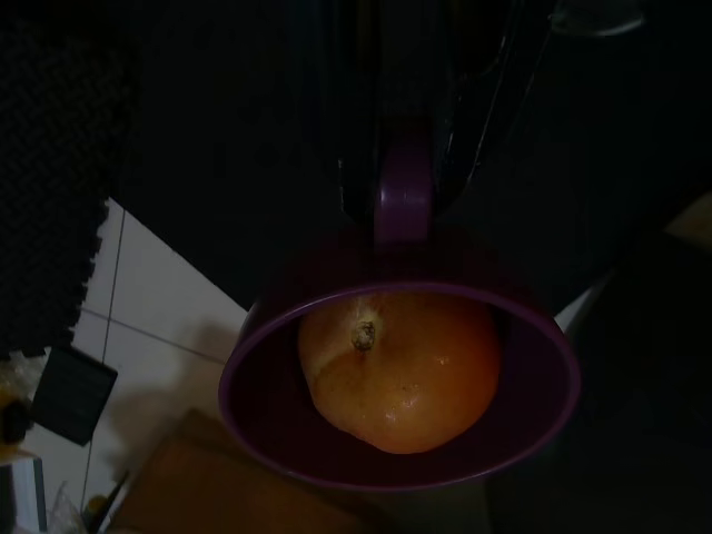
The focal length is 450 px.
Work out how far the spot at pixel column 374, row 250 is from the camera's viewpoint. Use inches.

3.5 inches

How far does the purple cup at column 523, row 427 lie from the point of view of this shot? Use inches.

4.8 inches

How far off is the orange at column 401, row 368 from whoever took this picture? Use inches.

4.4 inches

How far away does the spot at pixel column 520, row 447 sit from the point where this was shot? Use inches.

4.8 inches

